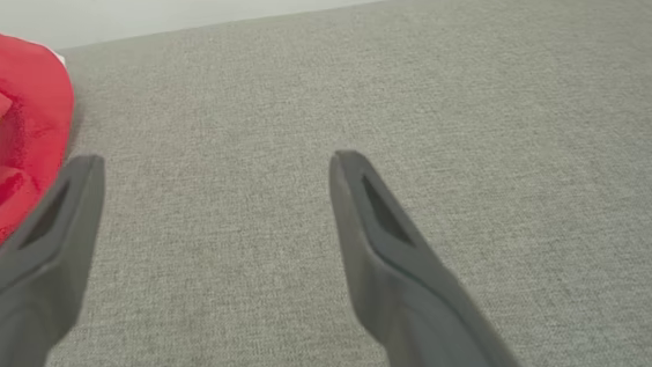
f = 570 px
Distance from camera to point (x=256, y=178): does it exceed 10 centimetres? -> Yes.
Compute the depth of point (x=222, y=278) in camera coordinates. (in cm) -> Approximately 21.3 centimetres.
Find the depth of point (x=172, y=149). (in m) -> Approximately 0.276 metres.
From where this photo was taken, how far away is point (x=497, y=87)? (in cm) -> Approximately 31.5 centimetres.
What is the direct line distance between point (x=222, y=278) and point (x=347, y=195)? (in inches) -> Approximately 5.0 inches.
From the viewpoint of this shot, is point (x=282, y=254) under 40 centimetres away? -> Yes.
